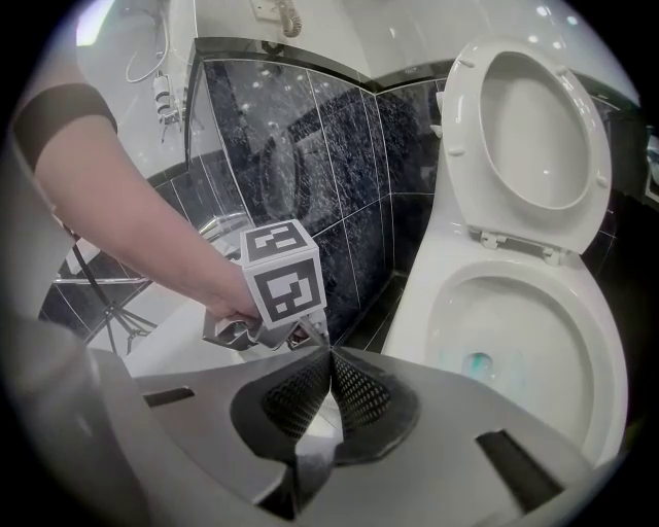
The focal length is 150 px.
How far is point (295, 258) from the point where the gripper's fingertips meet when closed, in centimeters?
6.3

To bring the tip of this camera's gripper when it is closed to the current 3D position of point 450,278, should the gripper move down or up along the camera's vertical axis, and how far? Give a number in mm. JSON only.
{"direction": "up", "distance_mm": 34}

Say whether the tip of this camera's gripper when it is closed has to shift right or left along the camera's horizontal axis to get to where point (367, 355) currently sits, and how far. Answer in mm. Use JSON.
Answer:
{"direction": "right", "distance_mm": 31}

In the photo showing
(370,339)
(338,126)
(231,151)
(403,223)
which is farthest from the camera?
(403,223)

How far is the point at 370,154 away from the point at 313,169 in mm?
262

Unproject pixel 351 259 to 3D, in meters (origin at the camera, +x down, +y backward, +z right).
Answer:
(-0.019, -0.490, 0.066)

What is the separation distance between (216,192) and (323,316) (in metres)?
0.252

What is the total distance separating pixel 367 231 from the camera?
1.707 feet

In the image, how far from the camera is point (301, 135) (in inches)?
10.34

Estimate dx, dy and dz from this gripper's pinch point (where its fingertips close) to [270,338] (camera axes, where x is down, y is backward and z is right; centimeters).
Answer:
(2.0, -3.5, -5.4)

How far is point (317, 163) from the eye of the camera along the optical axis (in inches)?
12.25

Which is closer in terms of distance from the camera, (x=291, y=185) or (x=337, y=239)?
(x=291, y=185)

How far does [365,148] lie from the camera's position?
41.3 centimetres

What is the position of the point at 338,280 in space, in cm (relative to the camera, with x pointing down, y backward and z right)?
(4.4, -46.4, 2.2)

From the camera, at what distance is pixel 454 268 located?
8.35 inches

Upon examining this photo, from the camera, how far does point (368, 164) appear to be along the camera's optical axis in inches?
17.43

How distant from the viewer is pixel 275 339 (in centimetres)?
14.4

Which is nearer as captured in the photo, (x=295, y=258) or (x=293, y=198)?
(x=295, y=258)

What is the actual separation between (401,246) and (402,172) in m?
0.336

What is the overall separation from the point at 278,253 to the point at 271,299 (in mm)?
38

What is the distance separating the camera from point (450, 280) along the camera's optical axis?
7.98 inches

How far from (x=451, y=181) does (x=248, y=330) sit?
39.7 cm

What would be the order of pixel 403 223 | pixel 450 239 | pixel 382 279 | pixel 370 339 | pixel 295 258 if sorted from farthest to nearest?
pixel 382 279 > pixel 403 223 > pixel 370 339 > pixel 450 239 > pixel 295 258

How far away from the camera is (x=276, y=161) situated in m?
0.246

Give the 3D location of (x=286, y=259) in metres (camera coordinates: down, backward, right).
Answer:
(-0.005, -0.116, -0.034)

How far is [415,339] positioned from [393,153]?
0.635m

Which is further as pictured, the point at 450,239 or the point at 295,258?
the point at 450,239
